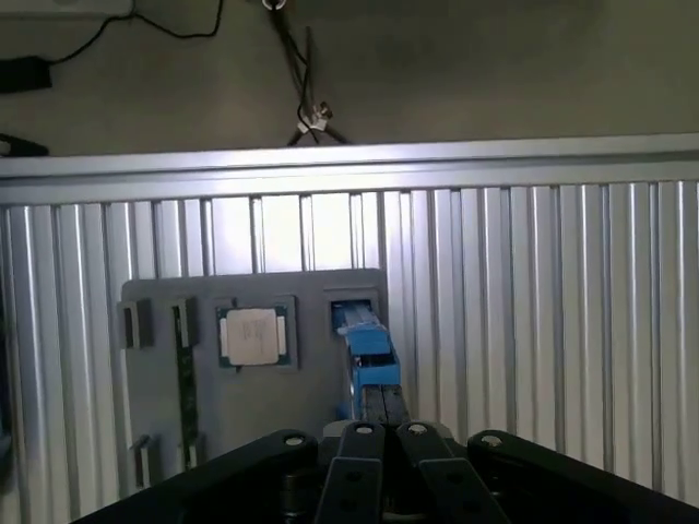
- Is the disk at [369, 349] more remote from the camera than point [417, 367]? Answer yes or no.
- No.
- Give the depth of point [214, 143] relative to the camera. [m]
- 1.139m.
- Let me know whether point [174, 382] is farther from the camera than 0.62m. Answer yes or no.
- No.
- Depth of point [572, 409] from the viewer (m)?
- 0.346m.
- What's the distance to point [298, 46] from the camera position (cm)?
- 113.2cm.
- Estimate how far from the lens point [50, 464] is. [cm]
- 34.2cm.
